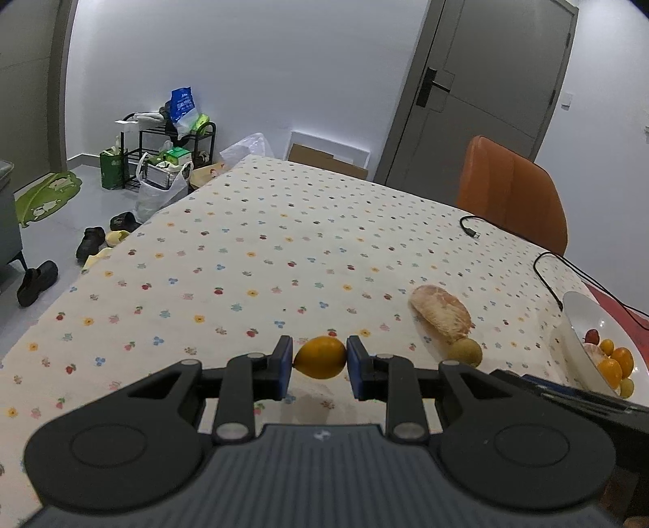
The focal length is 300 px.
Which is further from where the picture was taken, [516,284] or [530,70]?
[530,70]

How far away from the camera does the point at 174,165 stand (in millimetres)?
1348

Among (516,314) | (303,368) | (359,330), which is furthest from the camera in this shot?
(516,314)

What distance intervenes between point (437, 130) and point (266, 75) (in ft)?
3.200

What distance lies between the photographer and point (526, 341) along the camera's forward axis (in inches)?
9.88

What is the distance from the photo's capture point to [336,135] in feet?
5.023

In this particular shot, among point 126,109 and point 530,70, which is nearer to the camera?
point 530,70

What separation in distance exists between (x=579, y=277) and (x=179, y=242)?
75.1 cm

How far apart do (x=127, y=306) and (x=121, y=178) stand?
1.967 metres

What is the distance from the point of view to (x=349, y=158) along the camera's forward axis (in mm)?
1567

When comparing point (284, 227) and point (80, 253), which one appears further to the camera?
point (80, 253)

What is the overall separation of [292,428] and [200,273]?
18.8 cm

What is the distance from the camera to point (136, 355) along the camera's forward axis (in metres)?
0.152

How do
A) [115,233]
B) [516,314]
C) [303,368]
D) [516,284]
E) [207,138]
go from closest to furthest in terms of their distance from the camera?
[303,368] → [516,314] → [516,284] → [115,233] → [207,138]

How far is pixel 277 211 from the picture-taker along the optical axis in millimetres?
331

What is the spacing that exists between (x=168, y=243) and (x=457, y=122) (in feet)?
5.317

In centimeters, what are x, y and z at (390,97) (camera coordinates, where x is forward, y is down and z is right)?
(137.4, -91.6, 36.0)

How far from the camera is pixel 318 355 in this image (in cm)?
13.1

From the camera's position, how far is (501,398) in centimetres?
7.2

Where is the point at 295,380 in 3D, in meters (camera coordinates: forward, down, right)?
(0.172, 0.065, -0.016)

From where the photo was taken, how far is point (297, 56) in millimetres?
1304

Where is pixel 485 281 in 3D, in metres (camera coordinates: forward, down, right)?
(0.324, 0.011, 0.196)

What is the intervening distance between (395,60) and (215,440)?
5.555 ft
